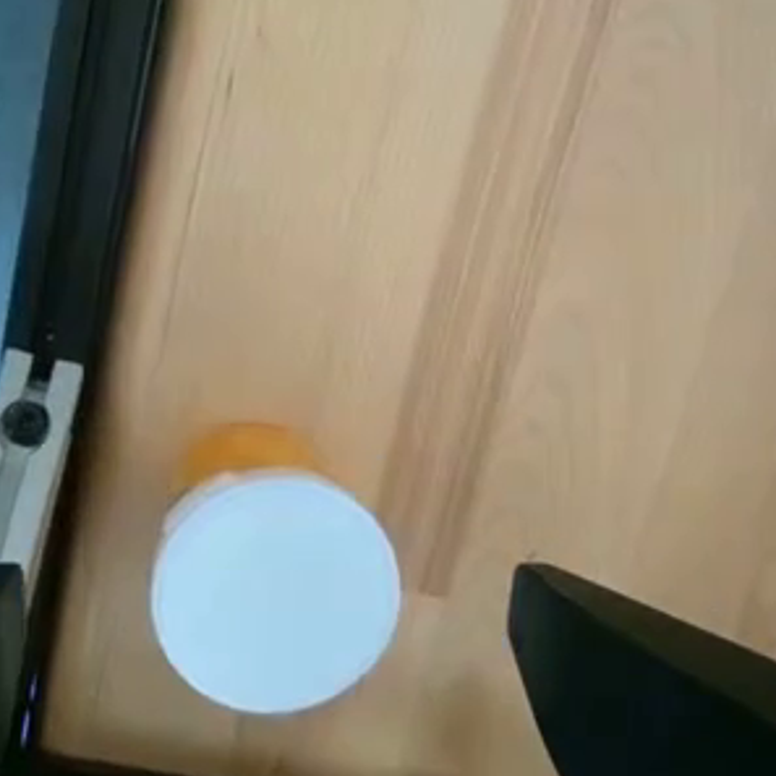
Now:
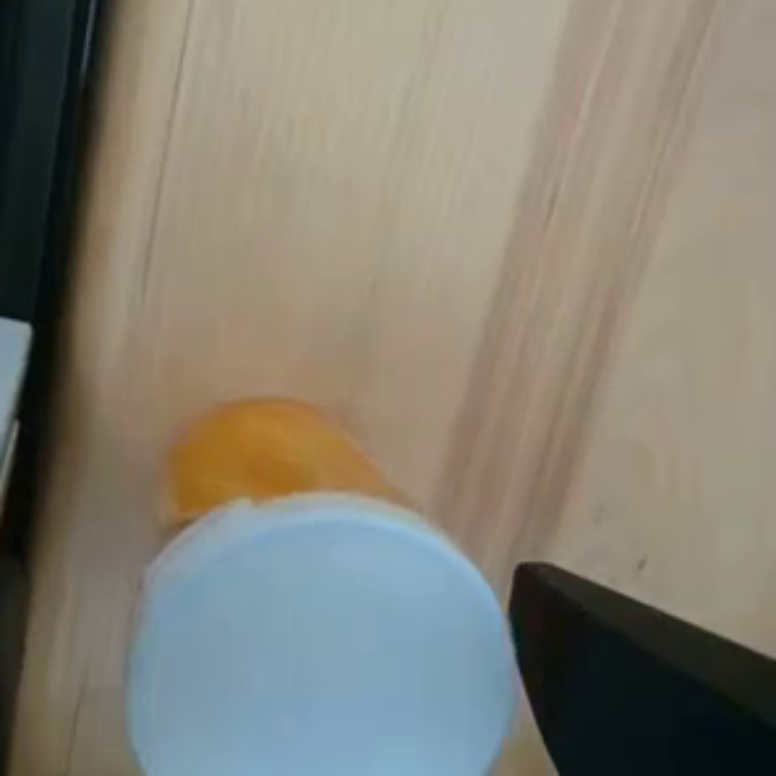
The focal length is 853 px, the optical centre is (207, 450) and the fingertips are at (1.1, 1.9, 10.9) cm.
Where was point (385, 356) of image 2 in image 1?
[336, 391]
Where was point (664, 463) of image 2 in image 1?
[548, 471]
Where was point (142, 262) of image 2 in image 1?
[164, 321]
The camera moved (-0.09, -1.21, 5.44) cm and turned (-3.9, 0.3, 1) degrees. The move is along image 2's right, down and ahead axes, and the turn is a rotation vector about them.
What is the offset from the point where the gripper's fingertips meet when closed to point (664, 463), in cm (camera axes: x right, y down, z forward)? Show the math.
In image 1: (548, 471)
Lens distortion: small
Without the rotation = (548, 471) rotated by (3.9, -0.3, -1) degrees = (543, 407)
Shift in x = 543 - 664 = -121 px
Pixels from centre = 543 - 207 = 336 px
Depth = (focal length * move right - pixels from centre * move ahead) / shift = (853 * (-0.09) - 336 * 5.44) / (-121) = (-76.77 - 1827.84) / (-121) = -1904.61 / (-121) = 15.7 cm
Right of the camera = (x - centre x) * depth / focal length = (664 - 207) * 15.7 / 853 = 8.4 cm
Down from the camera = (y - centre y) * depth / focal length = (463 - 450) * 15.7 / 853 = 0.2 cm
From the fingertips = (right, down, depth) - fingertips = (8.4, 0.2, 15.7) - (1.1, 1.9, 10.9) = (7.3, -1.7, 4.8) cm
Between the fingers? no
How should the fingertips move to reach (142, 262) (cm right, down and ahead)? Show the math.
In image 1: (164, 321)
Lens distortion: small, but the point shifts too little to triangulate reliably
Depth by eye ≈ 14.5 cm
Right of the camera = (x - centre x) * depth / focal length = (142 - 207) * 14.5 / 853 = -1.1 cm
Down from the camera = (y - centre y) * depth / focal length = (262 - 450) * 14.5 / 853 = -3.2 cm
From the fingertips = (right, down, depth) - fingertips = (-1.1, -3.2, 14.5) - (1.1, 1.9, 10.9) = (-2.2, -5.1, 3.6) cm
Between the fingers? no
